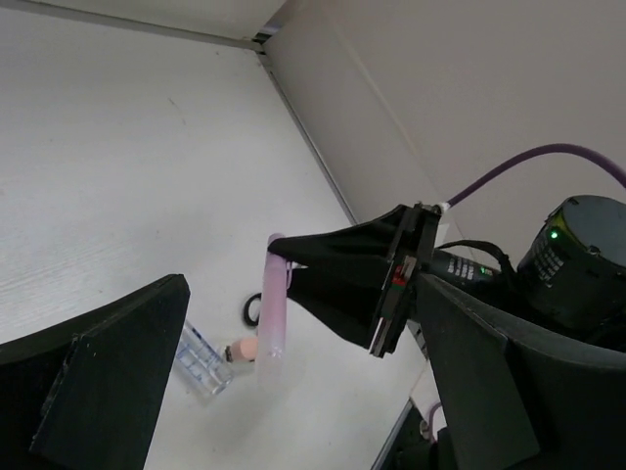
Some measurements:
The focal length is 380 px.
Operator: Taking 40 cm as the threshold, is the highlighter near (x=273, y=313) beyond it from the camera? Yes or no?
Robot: No.
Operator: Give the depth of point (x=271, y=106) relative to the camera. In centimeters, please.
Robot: 70.8
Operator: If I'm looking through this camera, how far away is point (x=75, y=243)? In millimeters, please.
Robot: 367
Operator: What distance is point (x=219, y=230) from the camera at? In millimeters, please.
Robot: 501
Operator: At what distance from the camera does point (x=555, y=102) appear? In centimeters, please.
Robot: 59.0
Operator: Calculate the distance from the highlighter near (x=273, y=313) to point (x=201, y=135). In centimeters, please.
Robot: 41.0
